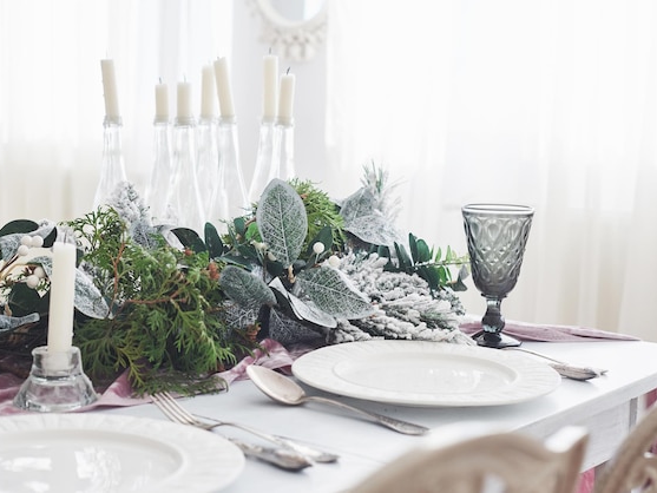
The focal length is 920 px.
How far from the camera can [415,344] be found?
116 centimetres

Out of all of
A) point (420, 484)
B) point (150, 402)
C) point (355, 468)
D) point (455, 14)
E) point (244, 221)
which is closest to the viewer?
point (420, 484)

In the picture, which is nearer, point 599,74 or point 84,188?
point 599,74

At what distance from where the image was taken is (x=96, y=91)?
354 cm

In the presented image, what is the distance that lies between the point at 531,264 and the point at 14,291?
82.1 inches

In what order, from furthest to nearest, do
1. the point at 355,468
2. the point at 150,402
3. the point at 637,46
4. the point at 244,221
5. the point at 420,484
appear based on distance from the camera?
1. the point at 637,46
2. the point at 244,221
3. the point at 150,402
4. the point at 355,468
5. the point at 420,484

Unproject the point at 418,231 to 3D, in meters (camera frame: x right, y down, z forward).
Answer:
(0.32, -0.05, 3.25)

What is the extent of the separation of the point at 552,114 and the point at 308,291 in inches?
74.5

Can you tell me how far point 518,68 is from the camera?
2.95 m

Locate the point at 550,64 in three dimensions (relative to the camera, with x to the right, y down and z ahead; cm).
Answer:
(68, -56, 285)

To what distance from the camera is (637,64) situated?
2.64m

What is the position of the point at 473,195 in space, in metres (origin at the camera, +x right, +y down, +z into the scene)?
(0.49, -0.17, 3.09)

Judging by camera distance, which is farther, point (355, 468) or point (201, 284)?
point (201, 284)

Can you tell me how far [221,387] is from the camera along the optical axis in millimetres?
1009

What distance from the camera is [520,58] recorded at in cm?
294

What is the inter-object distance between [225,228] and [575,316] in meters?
1.69

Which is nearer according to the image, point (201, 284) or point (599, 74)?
point (201, 284)

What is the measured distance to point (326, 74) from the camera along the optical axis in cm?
366

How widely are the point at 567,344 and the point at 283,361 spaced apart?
46cm

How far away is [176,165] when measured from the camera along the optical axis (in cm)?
138

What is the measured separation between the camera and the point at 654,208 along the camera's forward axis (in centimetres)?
261

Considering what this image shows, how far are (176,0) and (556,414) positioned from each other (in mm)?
3159

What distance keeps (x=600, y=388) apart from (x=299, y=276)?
0.39 meters
